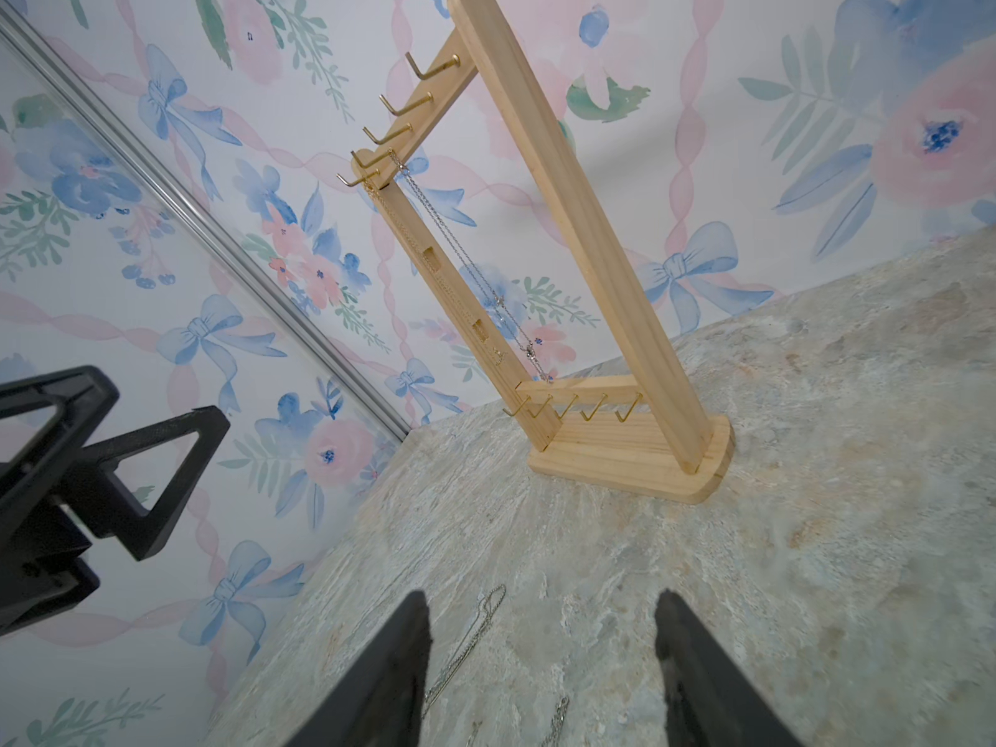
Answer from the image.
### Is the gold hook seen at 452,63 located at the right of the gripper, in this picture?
No

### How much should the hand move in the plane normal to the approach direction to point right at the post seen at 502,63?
The in-plane displacement from the gripper axis to the post seen at 502,63 amounts to 3.0 centimeters left and 13.0 centimeters up.

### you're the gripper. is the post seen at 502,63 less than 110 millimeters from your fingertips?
No

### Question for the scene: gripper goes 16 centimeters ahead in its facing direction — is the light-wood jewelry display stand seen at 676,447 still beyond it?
Yes

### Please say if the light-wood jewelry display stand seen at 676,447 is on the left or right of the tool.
The answer is right.

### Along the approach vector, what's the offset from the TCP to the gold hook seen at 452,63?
Approximately 25.2 centimeters.

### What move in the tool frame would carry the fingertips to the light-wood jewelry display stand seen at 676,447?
Move 10.7 centimeters right, 12.4 centimeters down and 23.2 centimeters forward.

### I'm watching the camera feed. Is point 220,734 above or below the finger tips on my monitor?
In the image, point 220,734 is below the finger tips.

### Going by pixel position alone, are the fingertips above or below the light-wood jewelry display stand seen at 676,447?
The fingertips appear below the light-wood jewelry display stand seen at 676,447 in the image.

